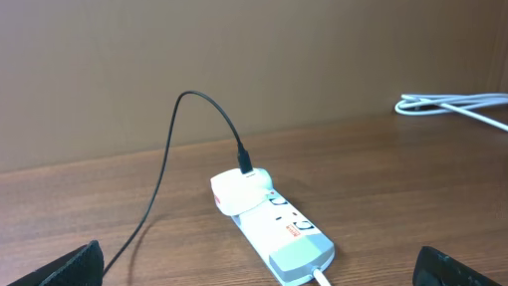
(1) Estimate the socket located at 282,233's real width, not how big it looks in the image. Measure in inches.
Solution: My estimate is 2.6 in.
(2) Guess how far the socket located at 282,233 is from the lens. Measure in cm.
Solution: Around 33.7 cm.
